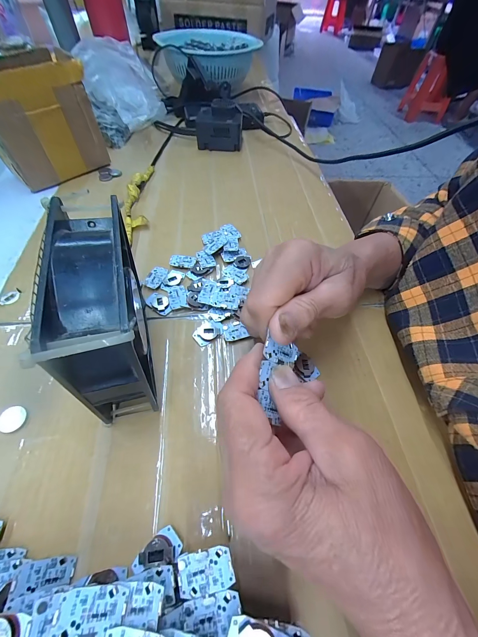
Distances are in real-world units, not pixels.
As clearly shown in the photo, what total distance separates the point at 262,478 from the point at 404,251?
0.826ft

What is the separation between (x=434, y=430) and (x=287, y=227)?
27.1 centimetres

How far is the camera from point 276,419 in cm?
16.2

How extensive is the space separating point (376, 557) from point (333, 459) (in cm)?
3.2

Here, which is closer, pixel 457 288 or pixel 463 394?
pixel 463 394

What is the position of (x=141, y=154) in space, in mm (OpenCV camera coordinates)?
(-181, -305, 480)

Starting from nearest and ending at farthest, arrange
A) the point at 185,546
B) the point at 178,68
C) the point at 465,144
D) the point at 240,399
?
the point at 240,399
the point at 185,546
the point at 178,68
the point at 465,144

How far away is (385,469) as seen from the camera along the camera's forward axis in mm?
109

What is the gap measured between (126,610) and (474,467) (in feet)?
0.741

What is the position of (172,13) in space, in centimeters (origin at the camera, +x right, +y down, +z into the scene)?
(-22.8, -104.7, 89.0)

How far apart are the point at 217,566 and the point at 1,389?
0.214 metres

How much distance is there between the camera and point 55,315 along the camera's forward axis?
0.417 feet

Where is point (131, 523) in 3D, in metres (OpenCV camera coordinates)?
(-0.071, 0.135, 0.171)

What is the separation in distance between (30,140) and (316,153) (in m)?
2.095

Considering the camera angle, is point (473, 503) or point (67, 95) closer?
point (473, 503)

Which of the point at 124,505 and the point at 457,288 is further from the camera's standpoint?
the point at 457,288

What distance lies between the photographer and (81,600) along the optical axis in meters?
0.119

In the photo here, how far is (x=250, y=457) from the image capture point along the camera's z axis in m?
0.111

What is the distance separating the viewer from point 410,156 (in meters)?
1.976

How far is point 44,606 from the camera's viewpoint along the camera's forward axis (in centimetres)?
11.6

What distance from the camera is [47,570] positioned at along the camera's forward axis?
15.0 cm

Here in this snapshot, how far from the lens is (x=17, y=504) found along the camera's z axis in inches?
6.94

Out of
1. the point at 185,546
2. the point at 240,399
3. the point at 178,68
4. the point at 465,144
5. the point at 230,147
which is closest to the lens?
the point at 240,399
